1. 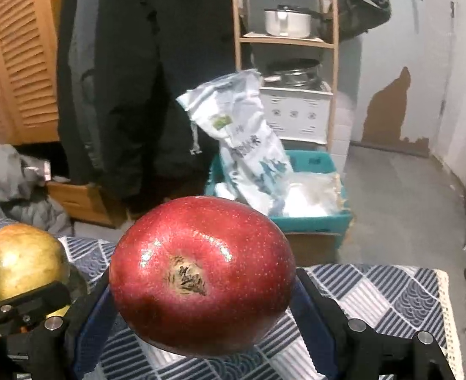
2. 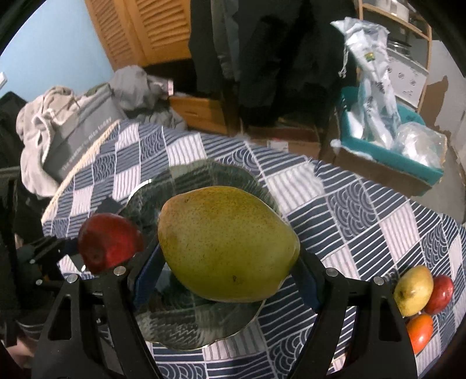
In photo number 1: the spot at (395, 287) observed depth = 375 mm
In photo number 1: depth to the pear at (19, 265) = 114 mm
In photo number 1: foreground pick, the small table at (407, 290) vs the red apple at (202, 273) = the red apple
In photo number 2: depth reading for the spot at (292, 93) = 476 mm
